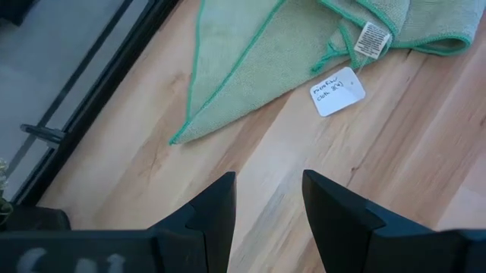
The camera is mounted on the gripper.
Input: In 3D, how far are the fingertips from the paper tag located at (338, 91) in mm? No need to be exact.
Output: 188 millimetres
